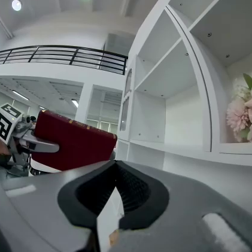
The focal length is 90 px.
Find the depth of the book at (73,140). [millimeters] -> 212 mm
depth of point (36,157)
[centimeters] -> 18.1 cm
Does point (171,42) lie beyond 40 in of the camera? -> no
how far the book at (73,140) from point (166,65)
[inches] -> 16.7 in
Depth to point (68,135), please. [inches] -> 8.1 in
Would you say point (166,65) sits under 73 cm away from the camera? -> yes
